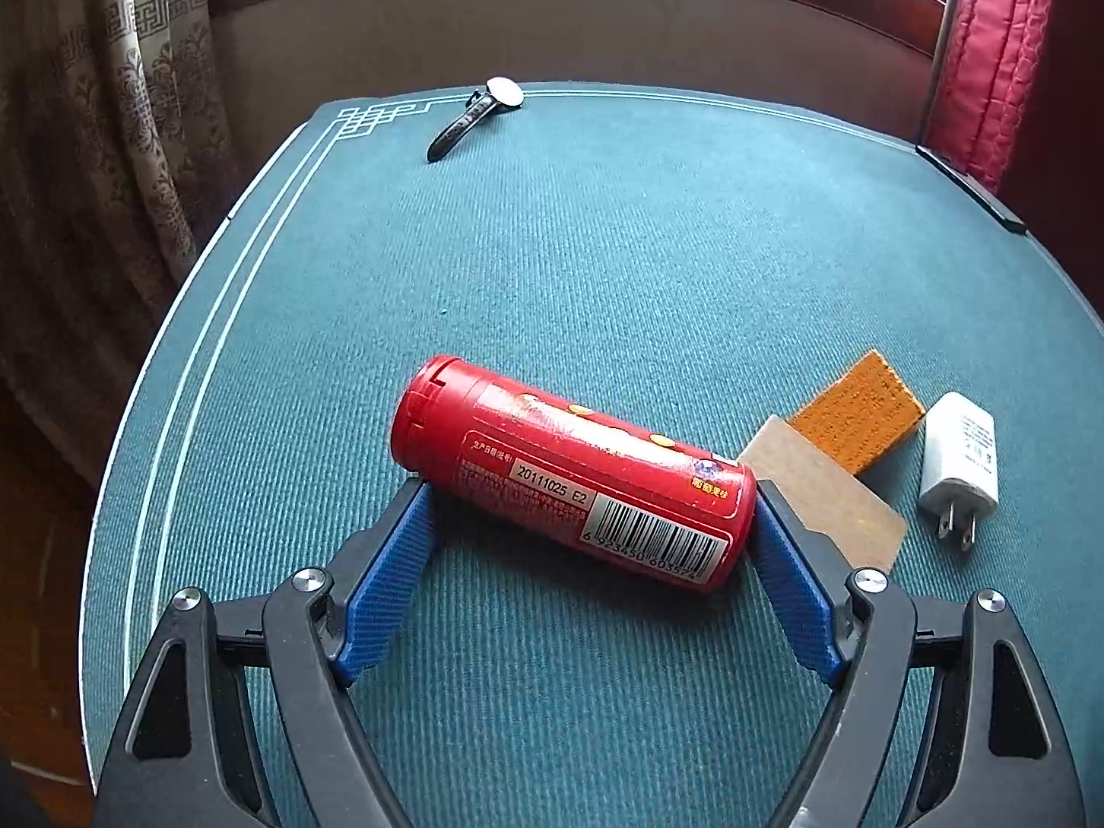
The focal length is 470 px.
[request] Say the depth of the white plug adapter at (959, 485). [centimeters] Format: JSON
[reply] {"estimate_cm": 11.1}
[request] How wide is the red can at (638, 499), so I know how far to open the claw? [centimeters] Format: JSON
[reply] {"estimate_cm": 3.1}
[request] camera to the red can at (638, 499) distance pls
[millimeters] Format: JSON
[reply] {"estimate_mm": 98}
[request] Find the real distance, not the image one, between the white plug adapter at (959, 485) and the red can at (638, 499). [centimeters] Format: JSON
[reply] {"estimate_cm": 10.9}
